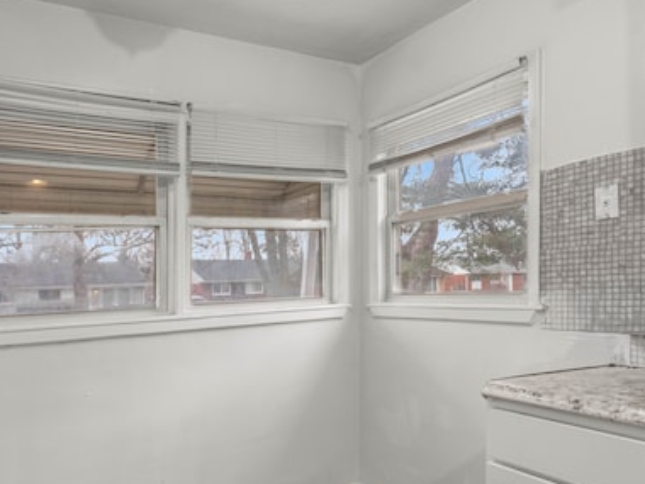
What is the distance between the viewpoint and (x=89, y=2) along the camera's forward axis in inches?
88.8

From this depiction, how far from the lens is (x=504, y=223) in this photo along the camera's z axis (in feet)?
8.09

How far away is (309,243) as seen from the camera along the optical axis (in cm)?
307

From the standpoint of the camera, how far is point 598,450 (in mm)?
1366

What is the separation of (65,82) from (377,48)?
61.6 inches

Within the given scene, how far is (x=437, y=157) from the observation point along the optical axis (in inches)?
108

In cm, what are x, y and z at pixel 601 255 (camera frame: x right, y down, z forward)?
(94, 5, 204)

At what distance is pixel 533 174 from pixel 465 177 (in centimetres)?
42

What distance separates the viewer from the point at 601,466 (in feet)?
4.45

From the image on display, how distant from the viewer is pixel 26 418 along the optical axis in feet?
6.75

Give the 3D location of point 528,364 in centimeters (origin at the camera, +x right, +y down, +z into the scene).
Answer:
(78, 48, 224)

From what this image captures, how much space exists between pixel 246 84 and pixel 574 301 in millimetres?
1749

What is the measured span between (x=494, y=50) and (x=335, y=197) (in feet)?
3.45

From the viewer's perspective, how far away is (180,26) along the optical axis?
8.33 ft

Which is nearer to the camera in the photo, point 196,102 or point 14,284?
point 14,284

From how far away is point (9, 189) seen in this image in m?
2.14

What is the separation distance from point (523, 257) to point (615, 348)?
53cm

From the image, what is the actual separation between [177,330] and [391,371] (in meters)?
1.12

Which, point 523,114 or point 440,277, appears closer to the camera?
point 523,114

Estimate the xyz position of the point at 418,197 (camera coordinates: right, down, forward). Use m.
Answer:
(0.47, -0.22, 2.90)
